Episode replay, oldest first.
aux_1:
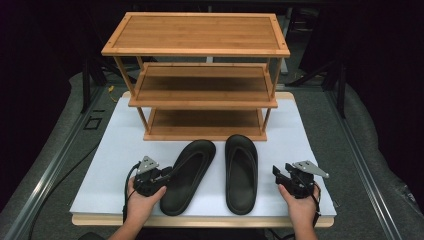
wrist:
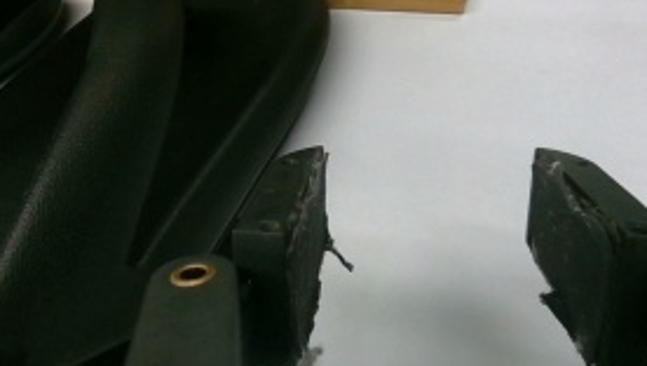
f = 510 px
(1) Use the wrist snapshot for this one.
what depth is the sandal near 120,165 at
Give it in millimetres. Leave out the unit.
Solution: 139
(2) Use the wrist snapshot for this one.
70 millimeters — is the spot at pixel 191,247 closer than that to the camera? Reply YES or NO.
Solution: NO.
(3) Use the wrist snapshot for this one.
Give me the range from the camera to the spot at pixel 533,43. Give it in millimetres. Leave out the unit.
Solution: 199
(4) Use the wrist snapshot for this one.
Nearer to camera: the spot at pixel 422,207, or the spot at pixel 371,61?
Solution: spot at pixel 422,207
